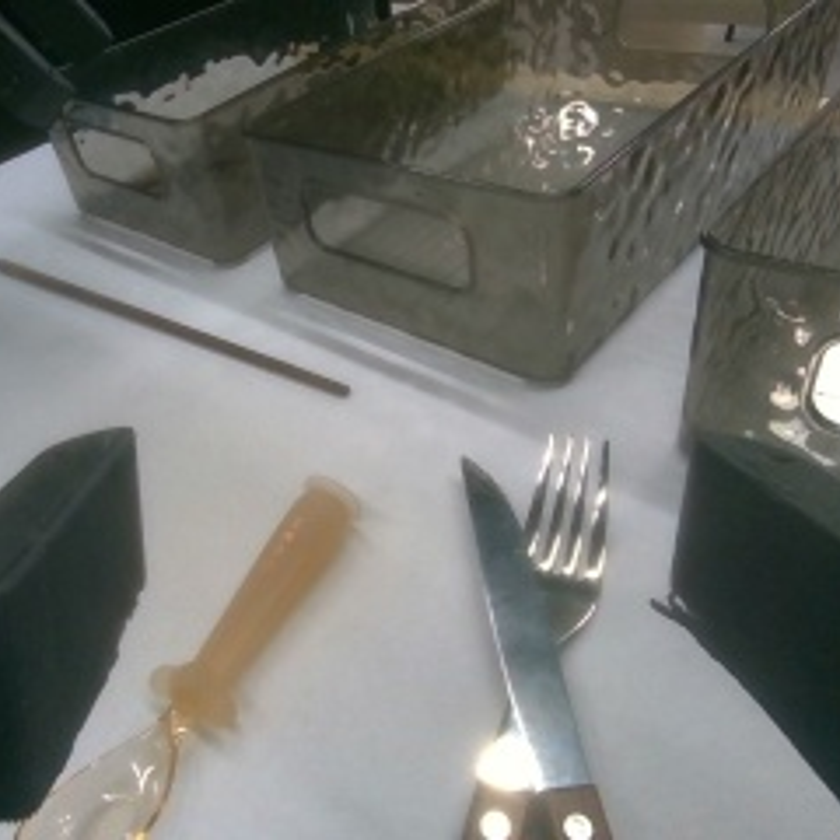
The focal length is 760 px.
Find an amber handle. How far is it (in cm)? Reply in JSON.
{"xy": [306, 544], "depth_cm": 23.1}
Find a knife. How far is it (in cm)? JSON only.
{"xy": [547, 806], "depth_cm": 16.4}
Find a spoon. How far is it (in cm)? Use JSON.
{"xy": [106, 806], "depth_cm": 19.0}
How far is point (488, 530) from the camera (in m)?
0.224
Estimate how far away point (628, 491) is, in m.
0.239
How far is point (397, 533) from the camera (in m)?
0.241
